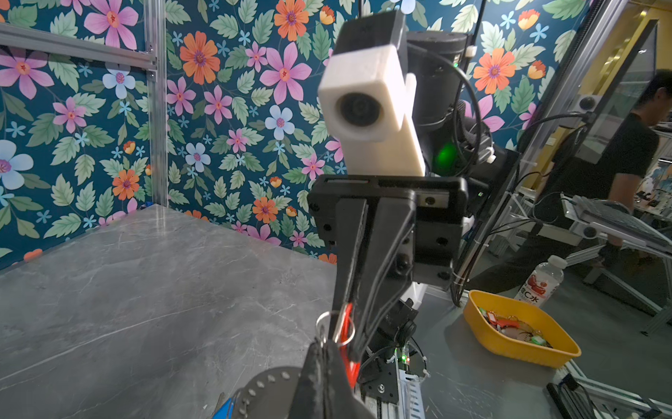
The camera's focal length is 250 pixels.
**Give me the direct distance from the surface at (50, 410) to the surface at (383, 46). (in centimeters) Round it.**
55 centimeters

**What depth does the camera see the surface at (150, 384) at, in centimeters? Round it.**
36 centimeters

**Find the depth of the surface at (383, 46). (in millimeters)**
102 millimeters

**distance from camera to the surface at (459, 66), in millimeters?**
209 millimeters

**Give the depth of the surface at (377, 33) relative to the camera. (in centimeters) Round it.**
11 centimeters

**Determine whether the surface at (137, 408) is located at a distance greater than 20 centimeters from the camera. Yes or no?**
yes

